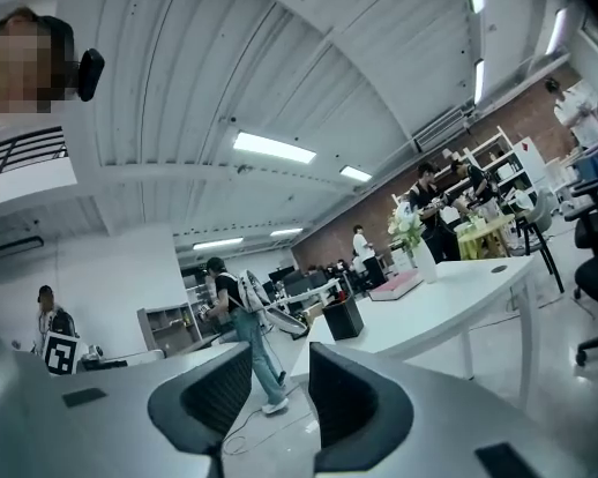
Q: Point to a pen holder, then give the depth in centimetres. Answer in JSON.
A: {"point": [343, 319], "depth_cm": 51}
